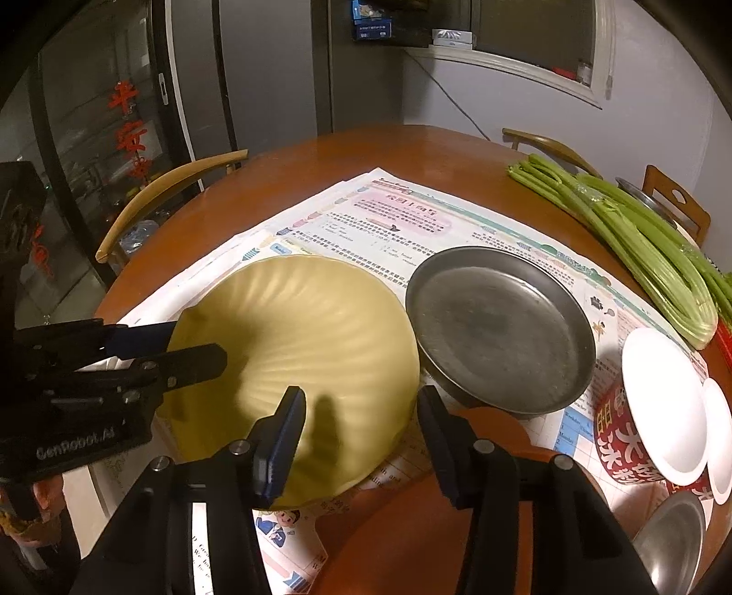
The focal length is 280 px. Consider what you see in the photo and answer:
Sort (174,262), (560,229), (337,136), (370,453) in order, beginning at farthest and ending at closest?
(337,136) > (560,229) > (174,262) > (370,453)

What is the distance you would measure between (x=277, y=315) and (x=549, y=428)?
7.27 inches

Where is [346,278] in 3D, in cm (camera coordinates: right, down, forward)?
(-1.0, -2.6, 17.2)

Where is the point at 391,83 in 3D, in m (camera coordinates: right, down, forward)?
(0.126, -1.057, 0.918)

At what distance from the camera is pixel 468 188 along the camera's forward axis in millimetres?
321

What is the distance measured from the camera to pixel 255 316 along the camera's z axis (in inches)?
6.86

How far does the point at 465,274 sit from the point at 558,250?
13.9 centimetres

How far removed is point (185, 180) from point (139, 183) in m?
1.015

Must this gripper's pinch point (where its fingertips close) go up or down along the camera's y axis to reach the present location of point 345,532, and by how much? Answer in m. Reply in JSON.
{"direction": "down", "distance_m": 0.047}

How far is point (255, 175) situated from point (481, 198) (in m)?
0.316

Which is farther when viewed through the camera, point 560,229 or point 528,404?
point 560,229

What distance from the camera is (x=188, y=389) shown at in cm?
13.4

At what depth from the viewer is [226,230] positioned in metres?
0.258

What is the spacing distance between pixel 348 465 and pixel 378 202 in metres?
0.260

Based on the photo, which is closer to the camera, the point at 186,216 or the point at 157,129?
the point at 186,216

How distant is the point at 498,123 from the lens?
94.2 cm

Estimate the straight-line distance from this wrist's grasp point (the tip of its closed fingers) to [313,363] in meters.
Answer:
0.042

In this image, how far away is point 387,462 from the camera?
12.6 centimetres

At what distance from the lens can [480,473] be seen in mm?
67

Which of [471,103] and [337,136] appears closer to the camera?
[337,136]

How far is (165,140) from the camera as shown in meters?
1.048

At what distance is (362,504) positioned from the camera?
94mm

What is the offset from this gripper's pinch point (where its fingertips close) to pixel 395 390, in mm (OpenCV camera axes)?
(14, -3, 0)

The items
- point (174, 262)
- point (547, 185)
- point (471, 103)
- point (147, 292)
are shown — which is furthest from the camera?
point (471, 103)

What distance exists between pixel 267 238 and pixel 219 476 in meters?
0.220

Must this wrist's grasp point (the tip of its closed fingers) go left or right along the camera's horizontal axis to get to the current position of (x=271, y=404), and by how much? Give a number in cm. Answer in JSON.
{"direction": "left", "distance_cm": 5.1}

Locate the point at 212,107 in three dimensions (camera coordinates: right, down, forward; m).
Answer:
(-0.661, -0.931, 0.831)
